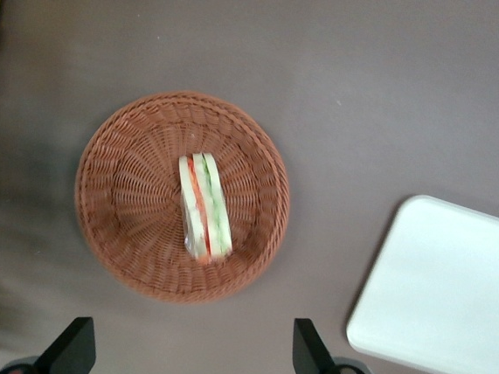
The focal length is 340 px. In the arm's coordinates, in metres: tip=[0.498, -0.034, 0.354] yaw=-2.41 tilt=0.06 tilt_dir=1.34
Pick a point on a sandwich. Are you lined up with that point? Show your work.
Sandwich: at (204, 210)
Spot straight below the gripper: (221, 211)
Gap right in the image: about -0.021 m
Gap up in the image: about 0.002 m
Image right, in the arm's axes = (cos(yaw), sin(yaw)) = (cos(-2.41), sin(-2.41)) = (-0.744, -0.668)
Image up, in the arm's axes = (-sin(yaw), cos(yaw)) = (0.668, -0.744)
Move = gap right * image right + gap up * image up = -0.021 * (-0.744, -0.668) + 0.002 * (0.668, -0.744) = (0.017, 0.013) m
Goal = tip + move = (0.498, -0.034) + (0.017, 0.013) = (0.515, -0.021) m
Length of the move = sqrt(0.017^2 + 0.013^2) = 0.021 m
Lined up (within 0.02 m)? 0.021 >= 0.02, so no
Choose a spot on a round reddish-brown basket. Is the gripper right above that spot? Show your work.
Round reddish-brown basket: at (127, 181)
Spot straight below the gripper: (221, 211)
Gap right in the image: about -0.142 m
Gap up in the image: about 0.033 m
Image right, in the arm's axes = (cos(yaw), sin(yaw)) = (cos(-2.41), sin(-2.41)) = (-0.744, -0.668)
Image up, in the arm's axes = (-sin(yaw), cos(yaw)) = (0.668, -0.744)
Move = gap right * image right + gap up * image up = -0.142 * (-0.744, -0.668) + 0.033 * (0.668, -0.744) = (0.128, 0.070) m
Goal = tip + move = (0.498, -0.034) + (0.128, 0.070) = (0.626, 0.036) m
Length of the move = sqrt(0.128^2 + 0.070^2) = 0.146 m
Lined up (within 0.02 m)? 0.146 >= 0.02, so no
